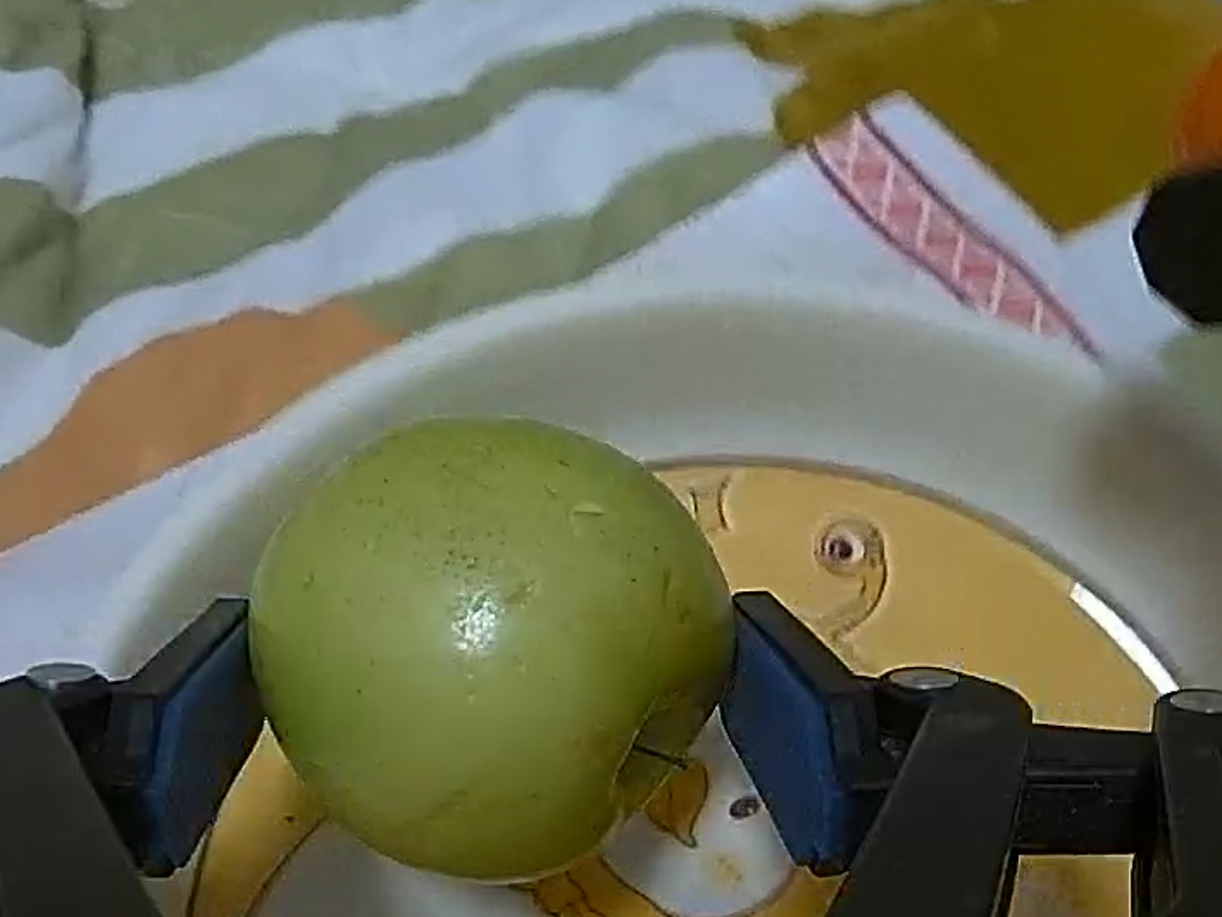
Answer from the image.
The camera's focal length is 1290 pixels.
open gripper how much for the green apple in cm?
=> 4.9 centimeters
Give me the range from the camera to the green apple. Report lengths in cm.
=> 12.3 centimeters
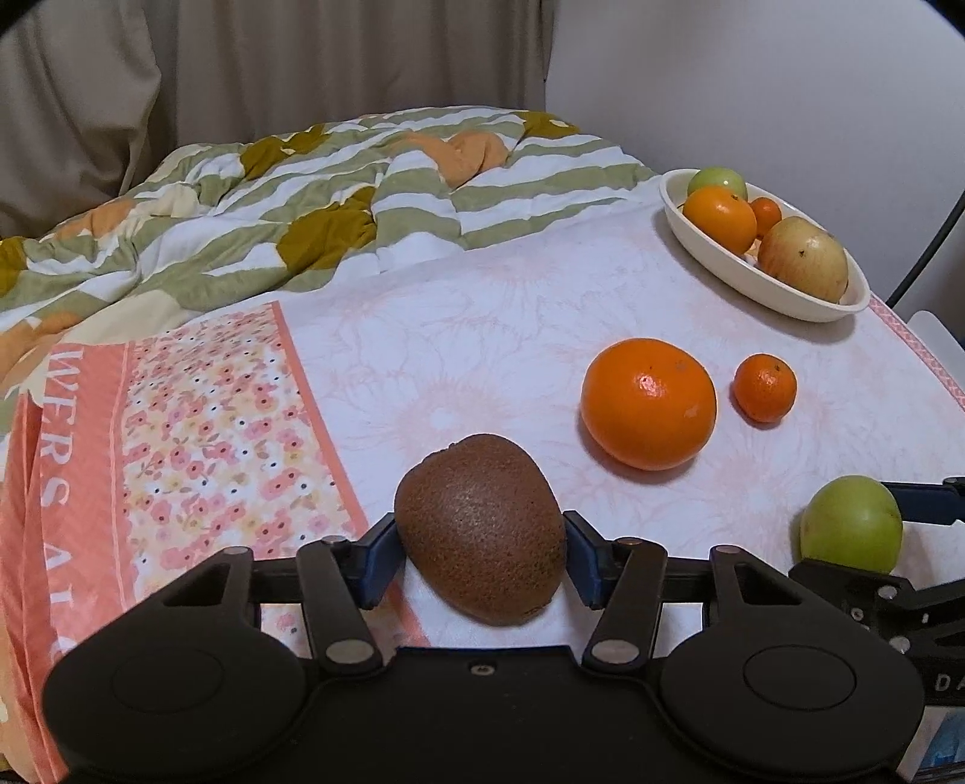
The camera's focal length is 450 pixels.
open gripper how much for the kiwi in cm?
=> 4.8 centimeters
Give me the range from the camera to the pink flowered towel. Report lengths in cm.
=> 18.1 centimeters
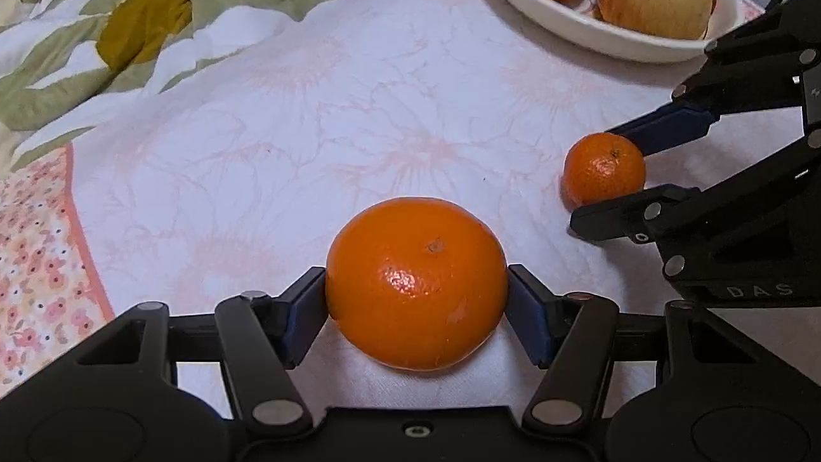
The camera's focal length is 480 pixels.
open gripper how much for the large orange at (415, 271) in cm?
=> 5.4 centimeters
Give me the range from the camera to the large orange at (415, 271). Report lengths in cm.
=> 12.7 centimeters
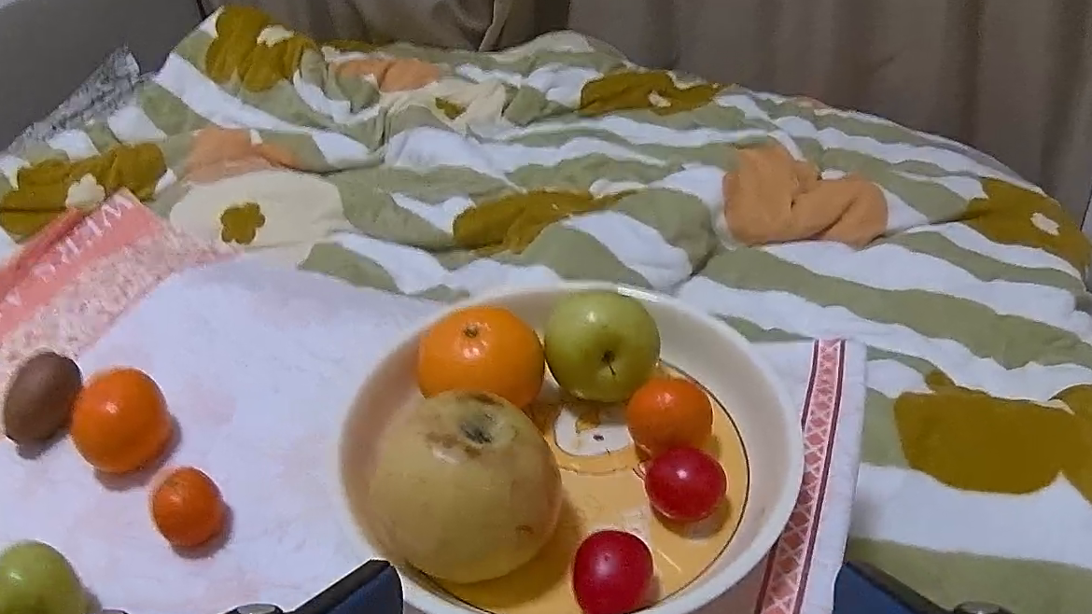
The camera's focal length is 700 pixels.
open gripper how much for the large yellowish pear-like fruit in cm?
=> 6.9 centimeters
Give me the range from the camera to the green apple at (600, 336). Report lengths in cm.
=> 30.9 centimeters
